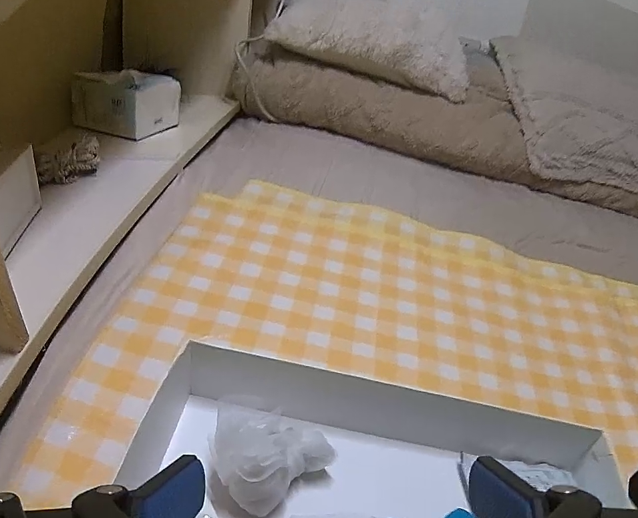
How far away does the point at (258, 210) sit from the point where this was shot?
It's roughly 57.9 cm from the lens.

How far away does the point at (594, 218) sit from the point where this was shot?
It's roughly 79.1 cm from the lens.

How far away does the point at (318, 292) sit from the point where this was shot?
It's roughly 47.7 cm from the lens.

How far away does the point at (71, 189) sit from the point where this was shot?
It's roughly 53.2 cm from the lens.

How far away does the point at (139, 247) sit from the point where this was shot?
It's roughly 48.1 cm from the lens.

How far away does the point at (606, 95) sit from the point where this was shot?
It's roughly 88.5 cm from the lens.

